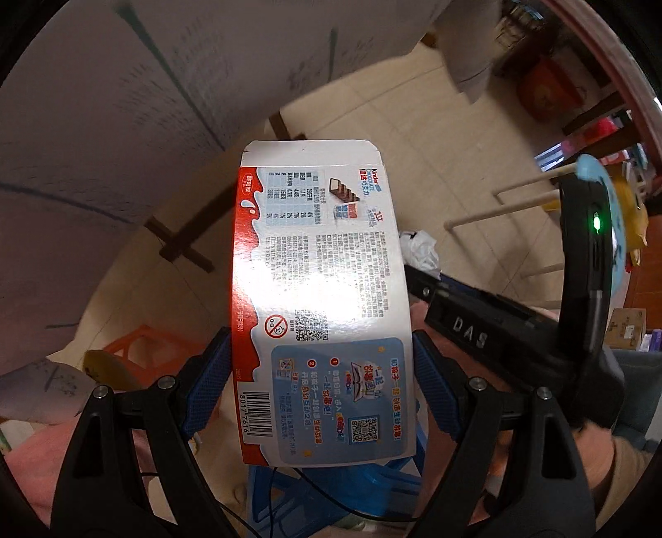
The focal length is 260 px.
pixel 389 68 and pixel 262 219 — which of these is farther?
pixel 389 68

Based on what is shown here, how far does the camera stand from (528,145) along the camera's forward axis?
820 millimetres

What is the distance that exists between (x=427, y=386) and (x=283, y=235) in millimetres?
99

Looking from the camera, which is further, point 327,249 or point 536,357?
point 327,249

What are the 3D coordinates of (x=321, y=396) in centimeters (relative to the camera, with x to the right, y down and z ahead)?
(-0.2, 6.2, 10.5)

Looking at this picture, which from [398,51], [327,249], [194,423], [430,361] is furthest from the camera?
[398,51]

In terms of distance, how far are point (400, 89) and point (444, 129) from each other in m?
0.23

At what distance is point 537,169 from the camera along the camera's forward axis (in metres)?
0.81

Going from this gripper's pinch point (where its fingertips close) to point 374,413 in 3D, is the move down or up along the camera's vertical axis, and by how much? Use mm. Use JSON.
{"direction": "down", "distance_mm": 37}

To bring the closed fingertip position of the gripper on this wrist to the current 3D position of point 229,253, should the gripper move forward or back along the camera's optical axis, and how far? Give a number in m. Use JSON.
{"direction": "forward", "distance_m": 0.565}

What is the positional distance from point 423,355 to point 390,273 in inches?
1.73

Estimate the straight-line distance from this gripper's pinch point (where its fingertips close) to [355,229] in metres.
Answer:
0.05

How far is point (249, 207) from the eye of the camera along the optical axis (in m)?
0.13

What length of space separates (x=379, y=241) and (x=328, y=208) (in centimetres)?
3.2

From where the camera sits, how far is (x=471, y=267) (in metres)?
0.74

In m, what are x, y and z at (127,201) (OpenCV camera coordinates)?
(-0.121, -0.036, 0.118)

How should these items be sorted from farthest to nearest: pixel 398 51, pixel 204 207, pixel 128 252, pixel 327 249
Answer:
pixel 128 252 → pixel 204 207 → pixel 398 51 → pixel 327 249

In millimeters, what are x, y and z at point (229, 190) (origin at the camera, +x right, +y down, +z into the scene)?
(-228, -164, 557)

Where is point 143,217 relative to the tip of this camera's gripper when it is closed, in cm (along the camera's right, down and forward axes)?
(-13.0, -6.5, 1.6)

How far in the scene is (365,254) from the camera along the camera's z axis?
0.419 feet

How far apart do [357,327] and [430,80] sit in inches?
43.59

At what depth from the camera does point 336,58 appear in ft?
0.45

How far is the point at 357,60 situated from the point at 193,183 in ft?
2.42

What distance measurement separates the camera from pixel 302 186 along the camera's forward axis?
138mm

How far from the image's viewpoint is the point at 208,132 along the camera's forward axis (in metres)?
0.13

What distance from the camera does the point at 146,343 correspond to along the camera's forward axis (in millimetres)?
656
